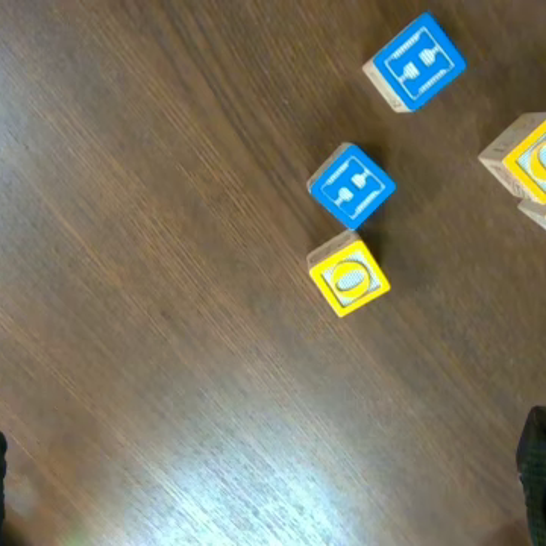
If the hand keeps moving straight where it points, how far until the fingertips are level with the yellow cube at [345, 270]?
Looks like 5.9 in.
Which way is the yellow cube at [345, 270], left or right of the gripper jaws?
Right, judging by the image.
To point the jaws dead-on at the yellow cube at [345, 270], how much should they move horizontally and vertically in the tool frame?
Move the gripper 1.9 in right and 1.4 in down.
